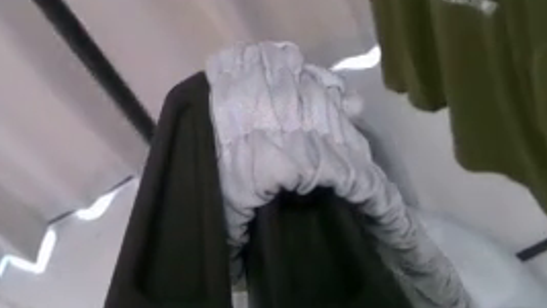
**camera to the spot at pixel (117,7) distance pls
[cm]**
133.2 centimetres.

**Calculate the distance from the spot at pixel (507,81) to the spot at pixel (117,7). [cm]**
84.2 centimetres

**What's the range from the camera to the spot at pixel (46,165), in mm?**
1537 millimetres from the camera.

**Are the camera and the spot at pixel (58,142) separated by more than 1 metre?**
Yes.

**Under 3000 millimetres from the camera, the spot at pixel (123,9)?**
Yes.

